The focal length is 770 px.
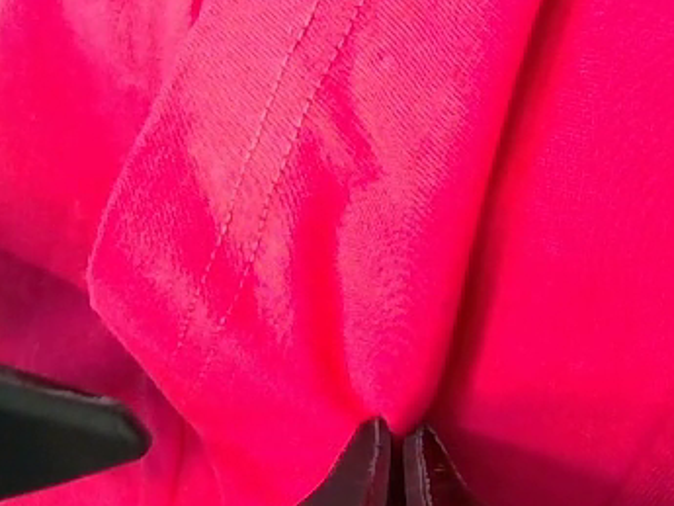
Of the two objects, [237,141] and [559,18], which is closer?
[559,18]

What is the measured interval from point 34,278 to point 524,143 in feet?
0.430

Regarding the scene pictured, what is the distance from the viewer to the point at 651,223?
0.110 m

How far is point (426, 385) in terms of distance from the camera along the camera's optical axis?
12.8 centimetres

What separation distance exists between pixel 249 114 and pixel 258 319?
3.6 centimetres

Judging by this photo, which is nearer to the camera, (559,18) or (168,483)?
(559,18)

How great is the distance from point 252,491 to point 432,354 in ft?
0.186

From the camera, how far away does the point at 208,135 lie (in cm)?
14.6

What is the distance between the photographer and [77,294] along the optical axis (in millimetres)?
189

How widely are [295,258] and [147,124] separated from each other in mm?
43

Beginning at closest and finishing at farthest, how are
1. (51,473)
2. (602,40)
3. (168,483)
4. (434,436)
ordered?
(602,40) → (434,436) → (51,473) → (168,483)

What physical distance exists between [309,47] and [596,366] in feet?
0.230

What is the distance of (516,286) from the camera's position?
0.400ft

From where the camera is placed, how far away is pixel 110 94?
6.99 inches

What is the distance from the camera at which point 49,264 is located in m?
0.194

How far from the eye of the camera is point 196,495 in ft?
0.566

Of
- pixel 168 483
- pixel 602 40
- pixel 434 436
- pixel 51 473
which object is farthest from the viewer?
pixel 168 483

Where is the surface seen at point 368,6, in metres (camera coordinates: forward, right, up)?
(0.127, 0.005, 0.039)

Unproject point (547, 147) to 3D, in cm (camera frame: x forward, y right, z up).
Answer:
(11.7, 3.2, 1.6)

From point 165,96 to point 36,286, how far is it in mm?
70

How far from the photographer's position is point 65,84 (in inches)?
7.26

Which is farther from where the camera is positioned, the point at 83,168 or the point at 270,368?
the point at 83,168

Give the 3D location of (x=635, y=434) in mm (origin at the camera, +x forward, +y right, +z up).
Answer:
(113, 46, -28)
